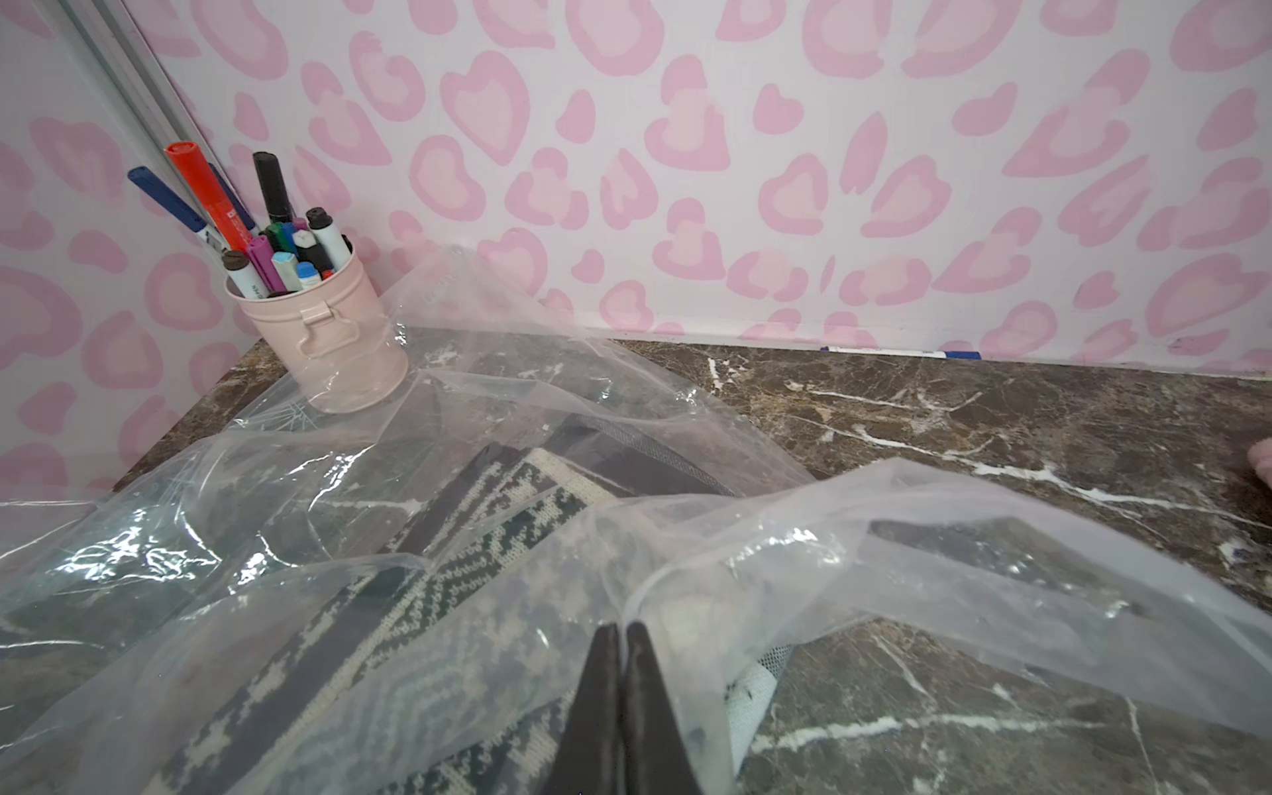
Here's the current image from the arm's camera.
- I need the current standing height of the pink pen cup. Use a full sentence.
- The pink pen cup stands 10.7 centimetres high.
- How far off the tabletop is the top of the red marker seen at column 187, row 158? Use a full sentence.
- Measured up from the tabletop, the highest point of the red marker seen at column 187, row 158 is at 20.5 centimetres.
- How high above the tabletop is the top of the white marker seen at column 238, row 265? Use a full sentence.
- The top of the white marker seen at column 238, row 265 is 14.4 centimetres above the tabletop.
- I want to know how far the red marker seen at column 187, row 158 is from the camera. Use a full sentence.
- From the lens, the red marker seen at column 187, row 158 is about 26.5 centimetres away.
